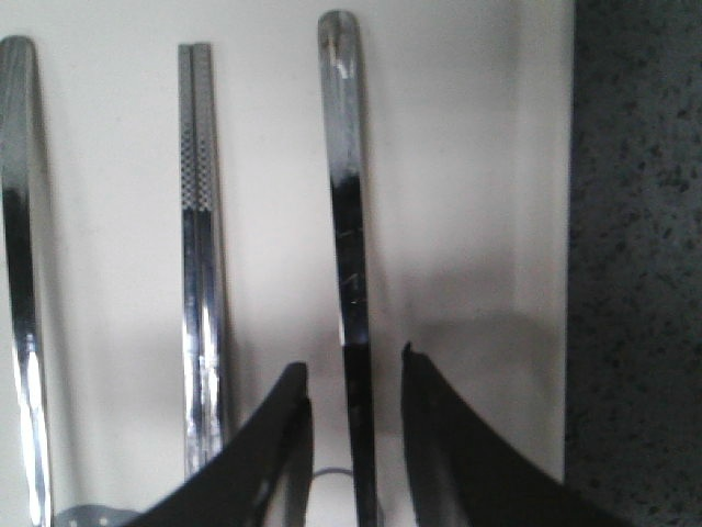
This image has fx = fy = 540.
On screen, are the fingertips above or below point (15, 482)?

Above

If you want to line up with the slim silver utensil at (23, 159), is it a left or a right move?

Left

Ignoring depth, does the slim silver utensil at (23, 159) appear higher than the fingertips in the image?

Yes

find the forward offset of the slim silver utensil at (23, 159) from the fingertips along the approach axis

About 39 mm

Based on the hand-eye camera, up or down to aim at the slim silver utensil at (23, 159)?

Up

